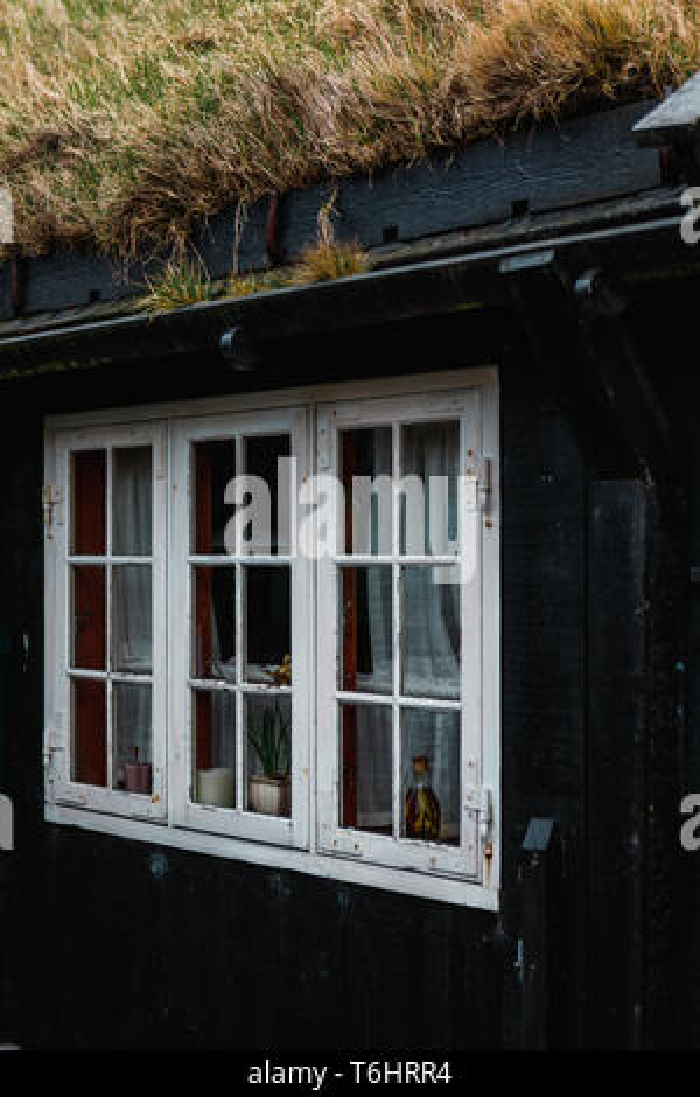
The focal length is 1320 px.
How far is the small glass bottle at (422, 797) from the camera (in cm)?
448.8
